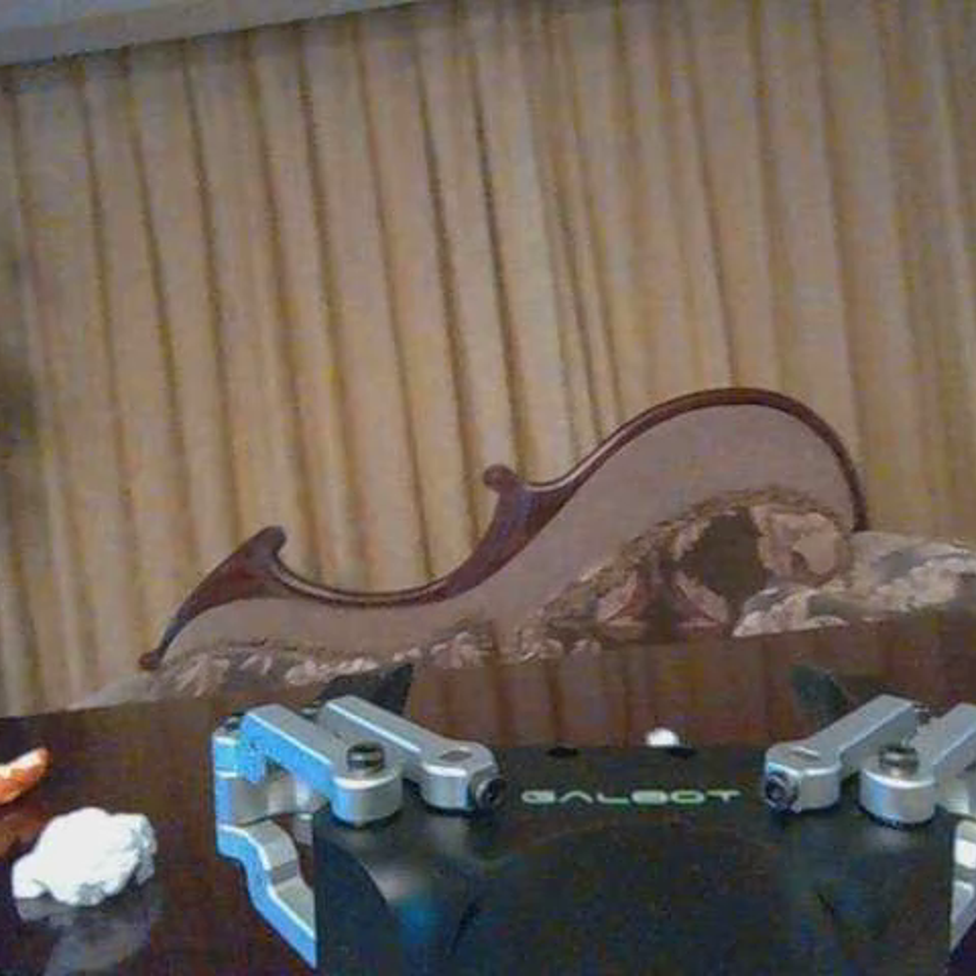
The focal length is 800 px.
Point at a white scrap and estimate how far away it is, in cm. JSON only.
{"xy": [86, 857], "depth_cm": 33.6}
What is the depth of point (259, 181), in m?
2.323
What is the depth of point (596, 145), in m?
2.301
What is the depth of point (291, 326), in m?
2.330
